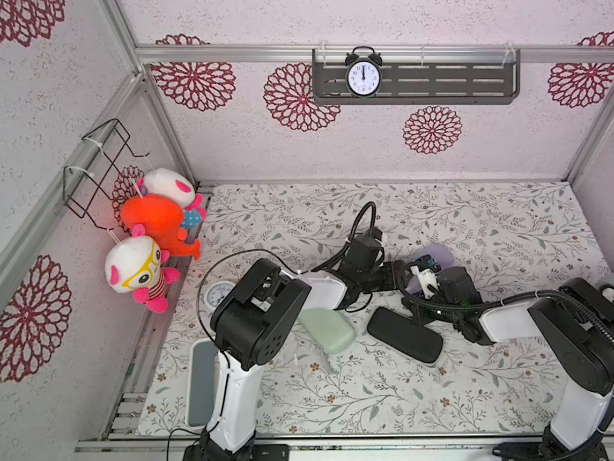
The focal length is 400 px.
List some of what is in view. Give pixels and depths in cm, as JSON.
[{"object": "black alarm clock", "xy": [364, 78], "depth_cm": 92.0}, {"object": "white pink plush doll", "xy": [162, 182], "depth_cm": 96.1}, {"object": "striped plush doll with glasses", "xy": [134, 264], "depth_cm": 81.3}, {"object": "grey tray", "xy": [202, 358], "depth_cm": 84.2}, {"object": "orange plush toy", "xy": [150, 214], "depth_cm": 91.6}]
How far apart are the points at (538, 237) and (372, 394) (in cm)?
62.7
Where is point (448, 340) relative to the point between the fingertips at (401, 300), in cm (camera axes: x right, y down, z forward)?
10.3, 8.2, -5.4
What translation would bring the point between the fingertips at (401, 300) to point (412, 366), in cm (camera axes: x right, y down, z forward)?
1.4, 12.7, -9.6
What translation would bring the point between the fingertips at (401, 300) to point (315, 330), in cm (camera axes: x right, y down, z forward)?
-20.3, 5.6, -6.5
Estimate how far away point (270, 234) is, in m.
1.119
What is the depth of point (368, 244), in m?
0.812
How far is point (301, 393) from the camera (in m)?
0.847
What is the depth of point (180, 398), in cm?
83.6
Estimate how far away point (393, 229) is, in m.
1.130
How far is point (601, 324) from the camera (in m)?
0.538
